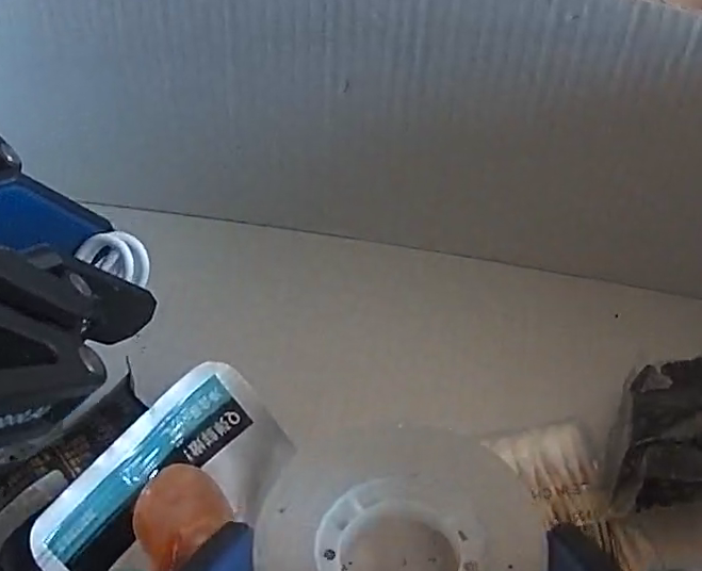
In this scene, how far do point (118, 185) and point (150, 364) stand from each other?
71mm

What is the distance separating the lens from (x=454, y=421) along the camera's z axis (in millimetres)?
232

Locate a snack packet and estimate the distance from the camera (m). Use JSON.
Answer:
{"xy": [177, 436], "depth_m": 0.194}

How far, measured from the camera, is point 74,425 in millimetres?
200

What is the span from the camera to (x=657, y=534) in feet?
0.665

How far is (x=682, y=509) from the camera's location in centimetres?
20.7

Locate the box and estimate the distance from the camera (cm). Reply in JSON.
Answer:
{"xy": [422, 76], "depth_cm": 22.1}

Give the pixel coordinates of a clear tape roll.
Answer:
[397, 555]

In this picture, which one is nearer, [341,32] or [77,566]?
[77,566]

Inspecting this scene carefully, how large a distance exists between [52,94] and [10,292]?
0.442 ft

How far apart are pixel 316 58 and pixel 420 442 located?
123 mm

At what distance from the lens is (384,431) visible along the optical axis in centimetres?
15.1

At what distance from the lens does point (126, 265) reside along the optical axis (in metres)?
0.205

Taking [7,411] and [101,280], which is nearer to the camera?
[7,411]

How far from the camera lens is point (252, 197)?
26.9cm

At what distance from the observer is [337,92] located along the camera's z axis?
0.757ft

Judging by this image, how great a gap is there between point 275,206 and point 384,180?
0.134ft

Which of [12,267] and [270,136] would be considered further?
[270,136]

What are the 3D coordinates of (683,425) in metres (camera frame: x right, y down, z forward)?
(0.091, 0.038, 0.203)

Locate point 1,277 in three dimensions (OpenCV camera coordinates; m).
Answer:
(-0.061, -0.002, 0.130)
